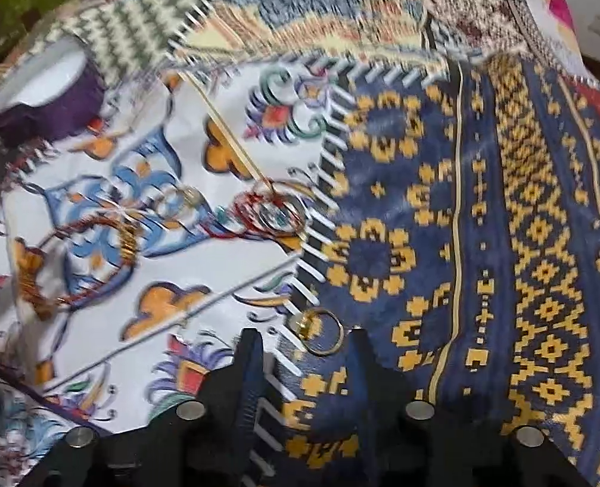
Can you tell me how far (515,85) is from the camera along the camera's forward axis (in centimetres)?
17.1

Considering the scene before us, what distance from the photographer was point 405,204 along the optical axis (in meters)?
0.17

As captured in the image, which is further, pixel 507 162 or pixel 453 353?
pixel 507 162

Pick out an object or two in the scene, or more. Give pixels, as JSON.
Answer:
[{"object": "red thread bracelet", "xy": [96, 262]}, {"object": "ring", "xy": [278, 215]}, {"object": "gold hoop", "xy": [324, 332]}]

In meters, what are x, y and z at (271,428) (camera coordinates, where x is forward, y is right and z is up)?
(0.123, -0.010, -0.068)

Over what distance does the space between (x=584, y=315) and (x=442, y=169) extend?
0.10 metres

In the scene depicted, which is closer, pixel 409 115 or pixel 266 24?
pixel 409 115

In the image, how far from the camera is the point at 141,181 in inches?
7.33

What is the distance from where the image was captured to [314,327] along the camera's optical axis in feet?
0.47

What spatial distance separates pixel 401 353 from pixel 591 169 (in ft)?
0.39

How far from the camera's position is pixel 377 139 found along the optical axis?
0.567 ft

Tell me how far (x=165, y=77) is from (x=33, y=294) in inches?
5.77

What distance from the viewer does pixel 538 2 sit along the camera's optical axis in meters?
0.41

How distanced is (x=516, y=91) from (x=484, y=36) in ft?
0.97

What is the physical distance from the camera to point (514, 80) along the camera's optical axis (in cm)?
17.2

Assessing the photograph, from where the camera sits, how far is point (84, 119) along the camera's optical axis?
0.22 metres

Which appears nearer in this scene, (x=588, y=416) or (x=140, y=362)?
(x=588, y=416)

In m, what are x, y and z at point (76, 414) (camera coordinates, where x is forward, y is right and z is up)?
(0.119, -0.091, -0.069)
